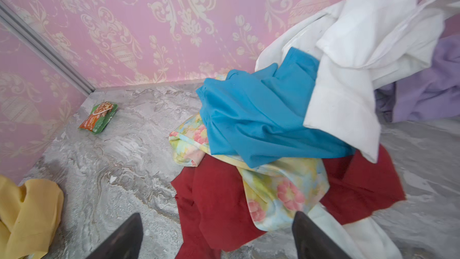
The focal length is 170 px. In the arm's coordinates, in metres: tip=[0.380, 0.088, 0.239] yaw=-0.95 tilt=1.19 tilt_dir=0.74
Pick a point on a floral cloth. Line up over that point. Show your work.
Floral cloth: pixel (287, 185)
Where the gripper would land: (258, 257)
Offset right in the image ≈ 0.059 m
Offset up in the image ≈ 0.071 m
Image right, in the arm's axes = (cos(yaw), sin(yaw)) = (cos(-0.95), sin(-0.95)) = (0.582, -0.813)
Image up, in the arm's axes = (-sin(yaw), cos(yaw)) = (0.813, 0.582)
Move = offset right × image right + offset up × image up = 0.059 × (0.582, -0.813) + 0.071 × (0.813, 0.582) = (0.092, -0.007) m
Goal = tip + move = (0.380, 0.088) + (0.092, -0.007) = (0.472, 0.081) m
Length of the move = √(0.092² + (-0.007)²) = 0.092 m
Already lined up (within 0.02 m)? 0.092 ≥ 0.02, so no
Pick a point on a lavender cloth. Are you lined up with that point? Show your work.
Lavender cloth: pixel (399, 97)
Where the gripper would land: (258, 257)
Offset right in the image ≈ 0.267 m
Offset up in the image ≈ 0.186 m
Image right, in the arm's axes = (cos(yaw), sin(yaw)) = (cos(-0.95), sin(-0.95)) = (0.582, -0.813)
Image up, in the arm's axes = (-sin(yaw), cos(yaw)) = (0.813, 0.582)
Move = offset right × image right + offset up × image up = 0.267 × (0.582, -0.813) + 0.186 × (0.813, 0.582) = (0.307, -0.109) m
Goal = tip + move = (0.380, 0.088) + (0.307, -0.109) = (0.687, -0.021) m
Length of the move = √(0.307² + (-0.109)²) = 0.326 m
Lined up (within 0.02 m)? 0.326 ≥ 0.02, so no
